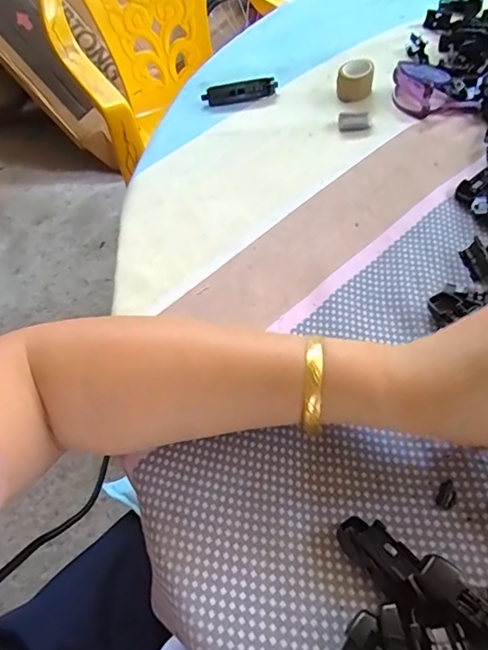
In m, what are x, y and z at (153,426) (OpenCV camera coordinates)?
(-0.051, 0.057, 0.283)

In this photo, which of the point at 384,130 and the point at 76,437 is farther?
the point at 384,130

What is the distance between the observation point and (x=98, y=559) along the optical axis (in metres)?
0.52

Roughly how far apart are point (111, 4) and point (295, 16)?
77.4cm

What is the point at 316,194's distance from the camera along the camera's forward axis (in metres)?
0.42

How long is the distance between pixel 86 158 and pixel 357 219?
1761 mm

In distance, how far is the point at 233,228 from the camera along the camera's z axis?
40.6 cm

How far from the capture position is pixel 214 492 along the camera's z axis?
0.918ft

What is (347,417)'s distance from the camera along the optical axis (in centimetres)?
25.2

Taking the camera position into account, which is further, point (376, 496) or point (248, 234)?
point (248, 234)

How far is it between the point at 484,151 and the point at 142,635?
514 mm

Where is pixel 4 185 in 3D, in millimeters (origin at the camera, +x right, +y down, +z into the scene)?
(-906, -529, 1909)

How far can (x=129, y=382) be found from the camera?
26.8 cm

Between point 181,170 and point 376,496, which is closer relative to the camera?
point 376,496

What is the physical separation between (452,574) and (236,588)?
10.3cm

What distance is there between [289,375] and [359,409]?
0.125 ft

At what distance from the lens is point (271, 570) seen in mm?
256

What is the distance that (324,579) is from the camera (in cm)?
25.3

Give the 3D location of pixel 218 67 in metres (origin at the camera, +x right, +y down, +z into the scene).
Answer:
(-0.028, -0.283, 0.553)

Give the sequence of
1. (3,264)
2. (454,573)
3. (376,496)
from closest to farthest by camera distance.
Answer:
(454,573) < (376,496) < (3,264)

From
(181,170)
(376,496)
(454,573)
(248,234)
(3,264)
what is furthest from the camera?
(3,264)

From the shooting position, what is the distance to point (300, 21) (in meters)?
0.59

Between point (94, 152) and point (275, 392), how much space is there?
1.86 m
